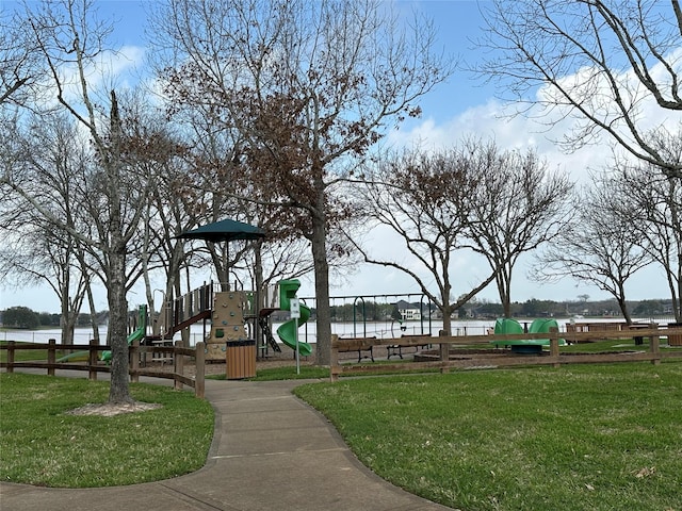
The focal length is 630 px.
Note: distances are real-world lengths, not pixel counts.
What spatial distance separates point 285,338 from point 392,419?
14437mm

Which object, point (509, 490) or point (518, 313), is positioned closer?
point (509, 490)

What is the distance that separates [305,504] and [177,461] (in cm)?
205

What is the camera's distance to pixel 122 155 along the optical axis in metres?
16.4

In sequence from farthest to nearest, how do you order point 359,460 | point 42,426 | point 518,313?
point 518,313 > point 42,426 > point 359,460

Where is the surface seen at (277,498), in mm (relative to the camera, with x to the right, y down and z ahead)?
(-537, 2062, 5312)

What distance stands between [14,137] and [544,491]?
55.1ft

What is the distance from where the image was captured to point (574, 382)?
1172cm

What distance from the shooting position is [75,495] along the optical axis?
18.4ft

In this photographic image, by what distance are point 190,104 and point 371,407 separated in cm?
1423

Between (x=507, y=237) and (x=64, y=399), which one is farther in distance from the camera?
(x=507, y=237)

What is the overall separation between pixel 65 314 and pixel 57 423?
3027 cm

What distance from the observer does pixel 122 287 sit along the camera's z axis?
11641 millimetres

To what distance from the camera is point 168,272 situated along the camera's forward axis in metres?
30.8

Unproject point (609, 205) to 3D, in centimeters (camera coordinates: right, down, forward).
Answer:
(1383, -256, 3238)

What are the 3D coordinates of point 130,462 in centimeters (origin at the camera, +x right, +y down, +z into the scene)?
(-224, 221, 668)

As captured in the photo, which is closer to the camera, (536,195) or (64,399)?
(64,399)

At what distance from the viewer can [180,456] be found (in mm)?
6895

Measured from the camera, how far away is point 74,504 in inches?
210

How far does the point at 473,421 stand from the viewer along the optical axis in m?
8.30

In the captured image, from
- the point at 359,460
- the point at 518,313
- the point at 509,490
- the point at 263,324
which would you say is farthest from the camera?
the point at 518,313

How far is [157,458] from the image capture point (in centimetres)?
683

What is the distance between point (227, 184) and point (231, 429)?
15026mm
